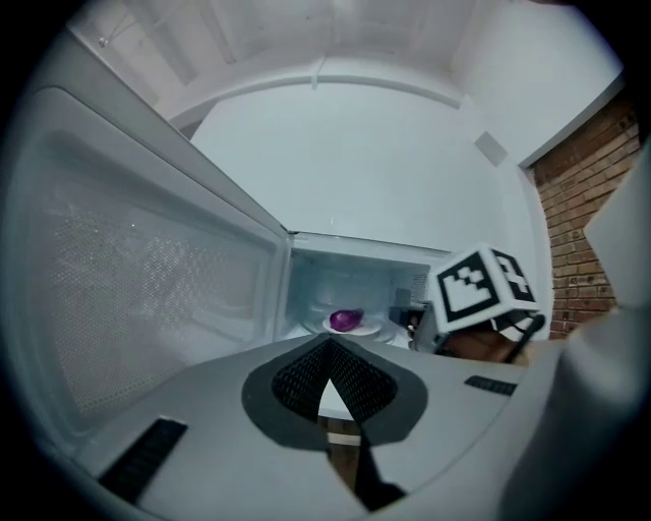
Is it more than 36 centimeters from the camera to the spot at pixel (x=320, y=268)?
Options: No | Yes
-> Yes
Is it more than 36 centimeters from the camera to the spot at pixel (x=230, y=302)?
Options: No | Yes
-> No
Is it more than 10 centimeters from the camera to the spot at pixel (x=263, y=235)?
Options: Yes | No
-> Yes
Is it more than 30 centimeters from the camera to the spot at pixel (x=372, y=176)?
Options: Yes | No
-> Yes
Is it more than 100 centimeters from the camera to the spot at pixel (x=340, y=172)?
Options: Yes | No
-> No
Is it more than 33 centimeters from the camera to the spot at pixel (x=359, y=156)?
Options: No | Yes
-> Yes
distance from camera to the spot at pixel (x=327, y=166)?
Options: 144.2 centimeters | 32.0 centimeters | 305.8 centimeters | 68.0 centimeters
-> 68.0 centimeters
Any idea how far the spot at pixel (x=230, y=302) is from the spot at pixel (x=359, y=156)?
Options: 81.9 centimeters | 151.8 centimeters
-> 81.9 centimeters
